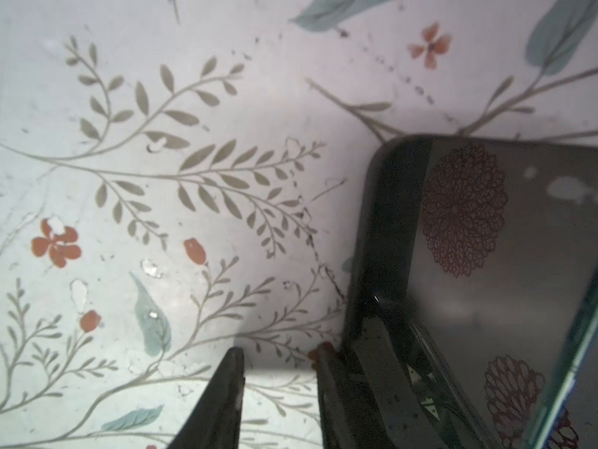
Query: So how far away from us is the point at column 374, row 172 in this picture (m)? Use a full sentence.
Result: The depth of the point at column 374, row 172 is 0.081 m.
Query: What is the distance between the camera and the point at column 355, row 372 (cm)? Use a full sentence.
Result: The point at column 355, row 372 is at a depth of 9.5 cm.
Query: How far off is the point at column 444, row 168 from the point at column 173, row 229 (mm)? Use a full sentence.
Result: The Euclidean distance from the point at column 173, row 229 to the point at column 444, row 168 measures 88 mm.
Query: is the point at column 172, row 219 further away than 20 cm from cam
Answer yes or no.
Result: No
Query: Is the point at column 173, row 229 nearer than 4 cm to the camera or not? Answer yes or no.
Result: No
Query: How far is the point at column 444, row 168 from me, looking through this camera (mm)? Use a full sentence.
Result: Looking through the camera, the point at column 444, row 168 is about 79 mm away.
